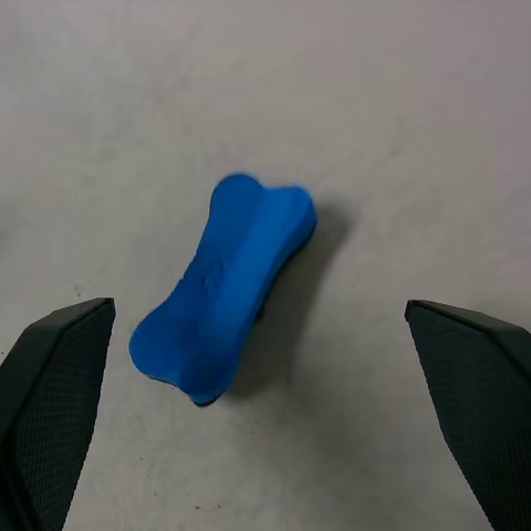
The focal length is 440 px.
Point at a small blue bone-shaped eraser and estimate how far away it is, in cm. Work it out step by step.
Pixel: (221, 289)
Endpoints: (167, 383), (277, 187)
Size in the image = √((277 - 167)² + (383 - 187)²) = 225 px
Actual size ≈ 6.9 cm
Distance from the camera = focal length × actual size / size in the image = 440 × 6.9 / 225 = 13.5 cm
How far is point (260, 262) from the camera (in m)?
0.132
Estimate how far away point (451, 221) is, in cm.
14.2
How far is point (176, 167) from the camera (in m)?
0.178
